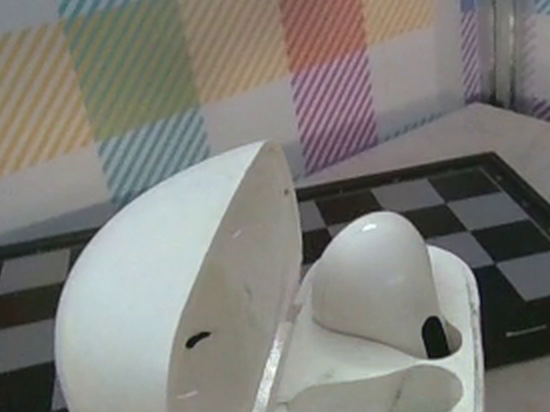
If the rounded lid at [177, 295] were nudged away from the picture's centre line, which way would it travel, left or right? Left
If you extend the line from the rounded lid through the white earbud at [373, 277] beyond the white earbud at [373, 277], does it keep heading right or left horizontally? Right
